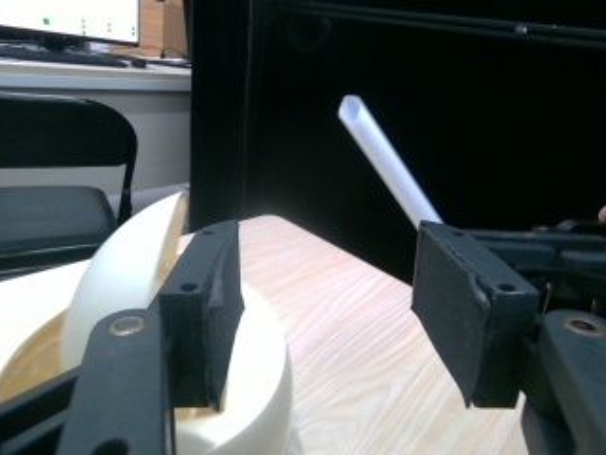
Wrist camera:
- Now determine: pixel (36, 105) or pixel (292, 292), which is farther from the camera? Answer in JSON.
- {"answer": "pixel (36, 105)"}
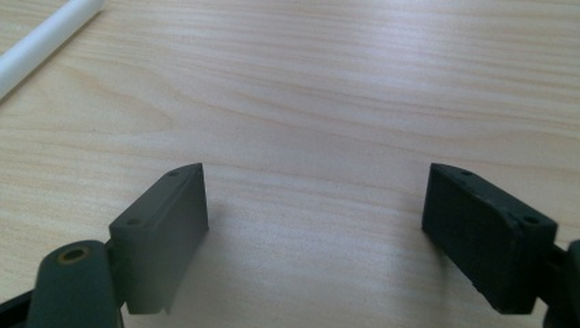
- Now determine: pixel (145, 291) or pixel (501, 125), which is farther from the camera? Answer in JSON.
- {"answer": "pixel (501, 125)"}
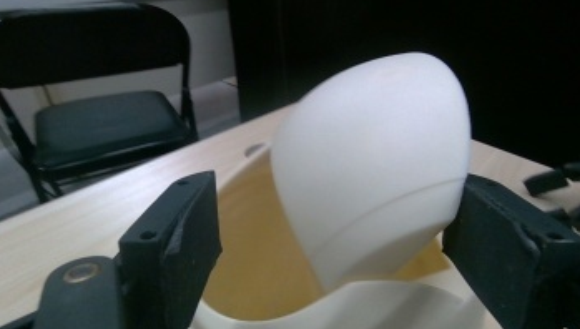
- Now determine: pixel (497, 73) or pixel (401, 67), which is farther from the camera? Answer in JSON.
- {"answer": "pixel (497, 73)"}
